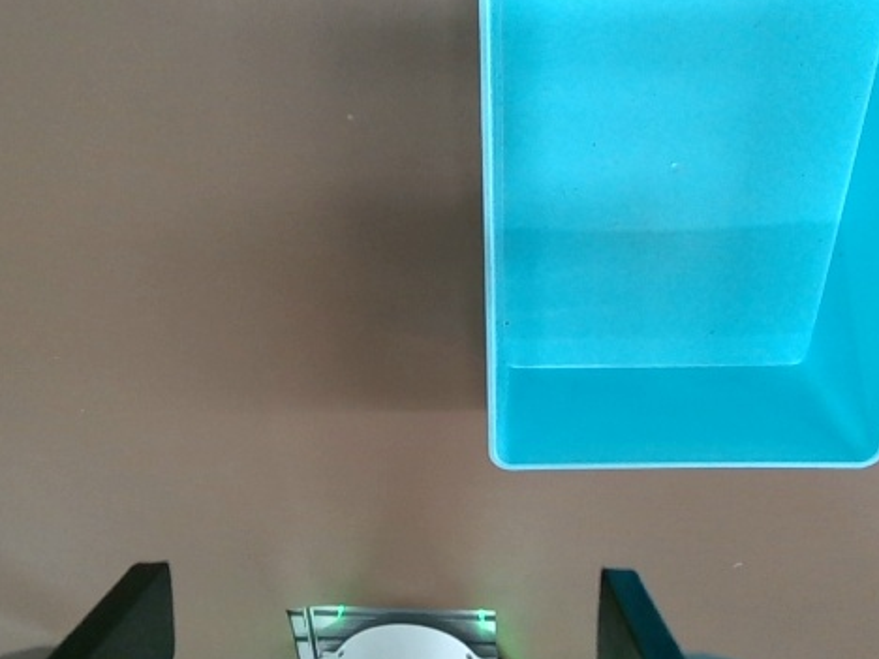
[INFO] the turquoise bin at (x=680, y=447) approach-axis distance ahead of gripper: 29 cm.
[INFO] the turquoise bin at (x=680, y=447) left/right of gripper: Right.
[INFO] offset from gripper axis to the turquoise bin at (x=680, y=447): Right: 16 cm and down: 5 cm.
